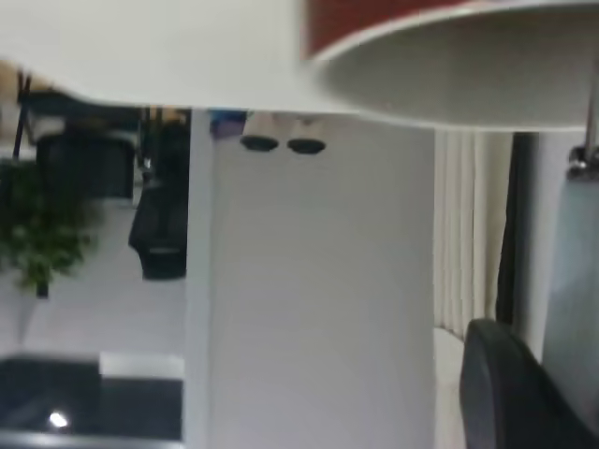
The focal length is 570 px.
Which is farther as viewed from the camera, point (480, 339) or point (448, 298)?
point (448, 298)

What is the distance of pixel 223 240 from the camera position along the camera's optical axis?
1.477 meters

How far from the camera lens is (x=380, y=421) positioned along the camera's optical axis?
4.717ft

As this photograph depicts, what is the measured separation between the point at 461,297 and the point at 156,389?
309.2cm

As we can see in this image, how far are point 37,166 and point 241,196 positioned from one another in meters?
2.233

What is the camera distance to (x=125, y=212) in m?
3.748

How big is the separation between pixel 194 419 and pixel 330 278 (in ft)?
1.706

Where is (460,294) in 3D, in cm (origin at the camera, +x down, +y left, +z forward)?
(11.6, -28.4, 106.1)

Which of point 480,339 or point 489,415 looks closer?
point 489,415

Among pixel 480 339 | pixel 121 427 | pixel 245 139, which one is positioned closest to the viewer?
pixel 480 339

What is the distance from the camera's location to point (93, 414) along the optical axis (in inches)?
150.38

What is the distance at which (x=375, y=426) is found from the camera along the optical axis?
1440mm

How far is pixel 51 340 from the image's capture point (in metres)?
3.886

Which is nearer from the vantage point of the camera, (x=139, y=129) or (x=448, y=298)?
(x=448, y=298)

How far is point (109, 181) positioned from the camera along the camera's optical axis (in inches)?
126.51

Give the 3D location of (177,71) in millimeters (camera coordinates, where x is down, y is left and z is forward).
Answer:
(-144, 116, 519)

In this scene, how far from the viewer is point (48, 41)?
0.456 meters

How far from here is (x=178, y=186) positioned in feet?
10.444

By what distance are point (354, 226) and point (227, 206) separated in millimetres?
329

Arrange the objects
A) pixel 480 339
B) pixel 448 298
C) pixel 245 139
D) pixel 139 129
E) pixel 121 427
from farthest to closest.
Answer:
1. pixel 121 427
2. pixel 139 129
3. pixel 245 139
4. pixel 448 298
5. pixel 480 339

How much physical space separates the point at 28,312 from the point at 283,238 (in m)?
3.101

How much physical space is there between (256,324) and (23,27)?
3.679 feet

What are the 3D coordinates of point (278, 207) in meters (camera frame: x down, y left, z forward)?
(-0.061, 0.070, 1.450)
